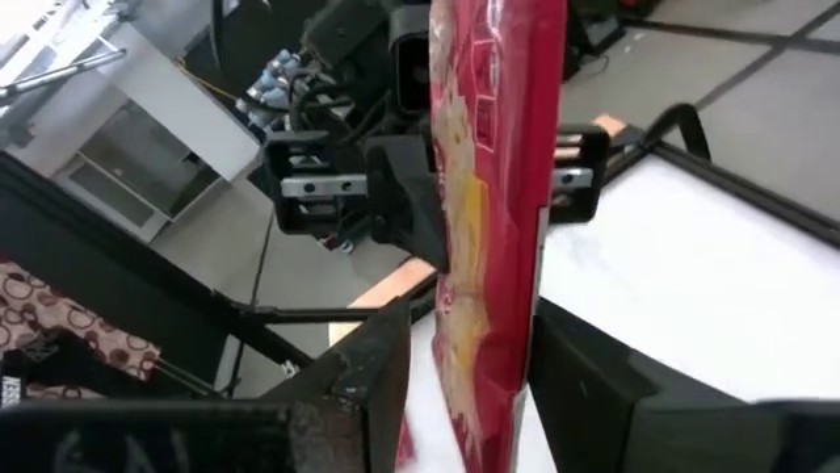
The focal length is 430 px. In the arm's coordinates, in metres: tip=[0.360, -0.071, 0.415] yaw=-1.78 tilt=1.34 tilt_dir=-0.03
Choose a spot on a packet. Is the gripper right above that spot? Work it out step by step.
Packet: at (492, 197)
Where the gripper would land: (465, 314)
Error right in the picture ~ 0.023 m
Error up in the picture ~ 0.002 m
Picture right, in the arm's axes = (cos(yaw), sin(yaw)) = (cos(-1.78), sin(-1.78)) = (-0.208, -0.978)
Picture up, in the arm's axes = (-sin(yaw), cos(yaw)) = (0.978, -0.208)
Move = error right * picture right + error up * picture up = 0.023 * (-0.208, -0.978) + 0.002 * (0.978, -0.208) = (-0.003, -0.023) m
Target = tip + move = (0.360, -0.071) + (-0.003, -0.023) = (0.357, -0.094) m
Length of the move = sqrt((-0.003)**2 + (-0.023)**2) = 0.023 m
Lined up (within 0.02 m)? 0.023 >= 0.02, so no
